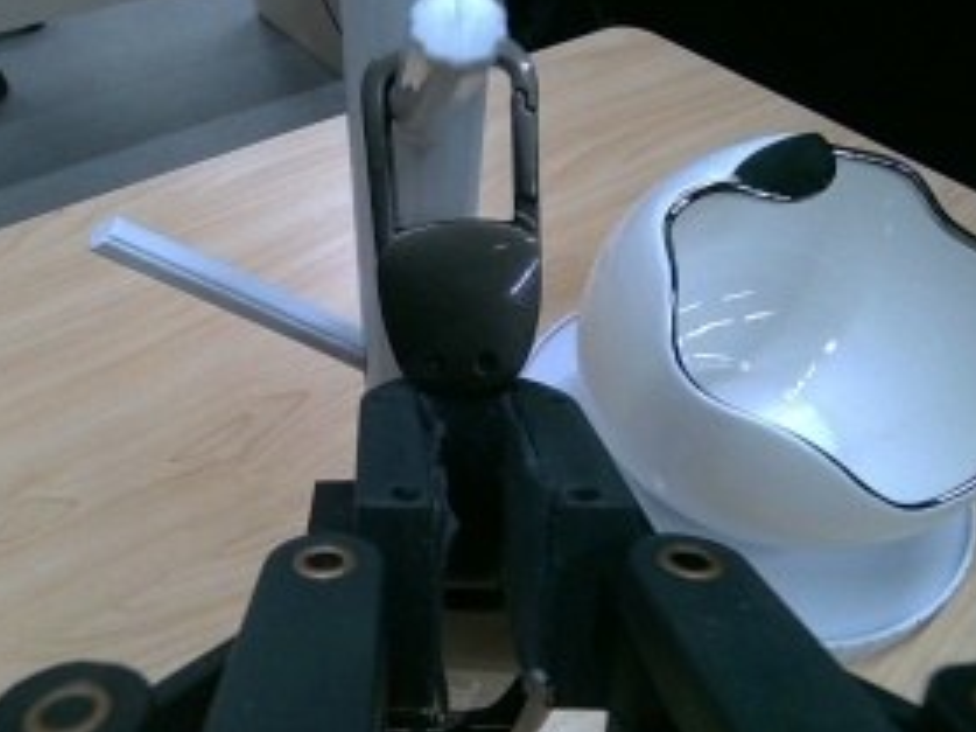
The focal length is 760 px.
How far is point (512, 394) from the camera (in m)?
0.116
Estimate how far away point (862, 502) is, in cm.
19.6
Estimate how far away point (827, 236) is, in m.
0.263
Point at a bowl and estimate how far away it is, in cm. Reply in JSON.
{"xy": [809, 337], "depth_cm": 27.9}
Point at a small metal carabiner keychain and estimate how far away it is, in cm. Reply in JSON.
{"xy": [460, 278], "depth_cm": 10.6}
